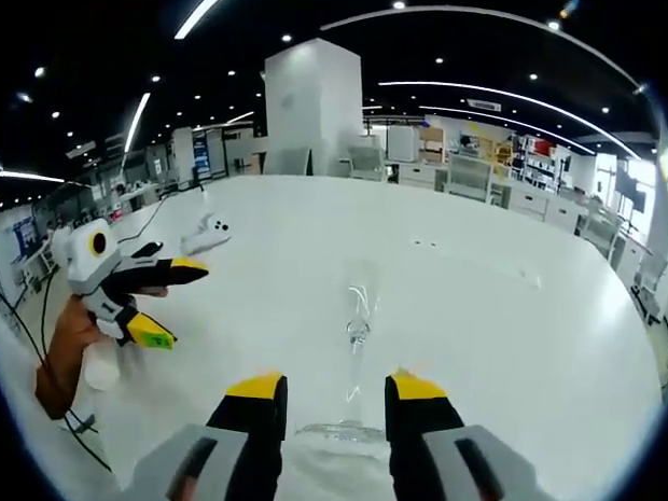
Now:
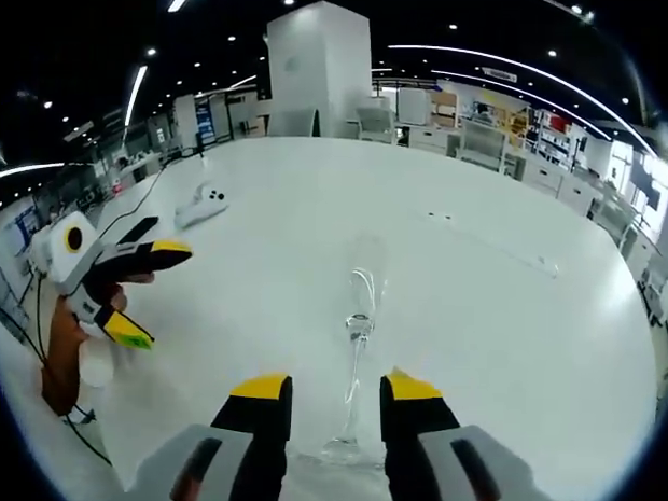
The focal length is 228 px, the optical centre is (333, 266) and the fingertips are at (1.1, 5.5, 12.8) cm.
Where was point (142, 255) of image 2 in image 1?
[162, 269]
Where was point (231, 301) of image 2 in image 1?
[237, 316]
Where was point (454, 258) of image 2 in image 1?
[441, 276]
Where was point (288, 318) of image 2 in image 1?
[291, 328]
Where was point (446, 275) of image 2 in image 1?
[434, 290]
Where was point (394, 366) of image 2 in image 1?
[399, 367]
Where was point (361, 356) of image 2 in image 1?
[359, 356]
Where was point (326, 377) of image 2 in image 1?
[329, 375]
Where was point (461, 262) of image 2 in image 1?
[448, 279]
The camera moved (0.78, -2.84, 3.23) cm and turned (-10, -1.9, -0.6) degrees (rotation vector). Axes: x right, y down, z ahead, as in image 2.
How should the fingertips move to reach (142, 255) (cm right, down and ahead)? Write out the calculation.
Match in image 1: (162, 269)
Lens distortion: too large to triangulate
Depth by eye ≈ 18.7 cm
Right of the camera ≈ -21.2 cm
Down from the camera ≈ -1.2 cm
From the fingertips = (right, down, depth) - fingertips = (-21.2, -1.2, 18.7) - (1.1, 5.5, 12.8) = (-22.3, -6.7, 5.9) cm
Between the fingers? no
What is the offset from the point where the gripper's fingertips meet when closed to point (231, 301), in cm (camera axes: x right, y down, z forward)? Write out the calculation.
Match in image 1: (237, 316)
Lens distortion: small
Without the rotation = (237, 316) rotated by (10, 1.9, 0.6) degrees = (247, 274)
Shift in y = 274 - 301 = -27 px
Pixels from centre = 274 - 266 = 8 px
Depth = (focal length × move down - pixels from centre × move ahead) / shift = (228 × (-2.84) - 8 × 3.23) / (-27) = (-647.52 - 25.84) / (-27) = -673.36 / (-27) = 24.9 cm
Right of the camera ≈ -12.2 cm
Down from the camera ≈ 4.1 cm
From the fingertips = (right, down, depth) - fingertips = (-12.2, 4.1, 24.9) - (1.1, 5.5, 12.8) = (-13.3, -1.4, 12.1) cm
Between the fingers? no
